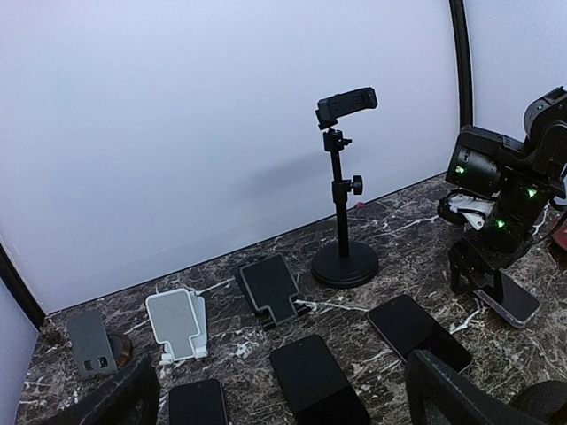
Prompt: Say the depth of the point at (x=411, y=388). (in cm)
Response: 8.6 cm

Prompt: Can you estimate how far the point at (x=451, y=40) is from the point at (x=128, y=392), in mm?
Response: 926 mm

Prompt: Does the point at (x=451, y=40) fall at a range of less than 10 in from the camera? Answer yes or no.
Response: no

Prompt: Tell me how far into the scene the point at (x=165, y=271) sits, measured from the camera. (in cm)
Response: 59.9 cm

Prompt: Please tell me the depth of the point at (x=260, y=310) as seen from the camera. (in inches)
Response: 15.8 in

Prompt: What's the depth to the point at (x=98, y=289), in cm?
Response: 55.8 cm

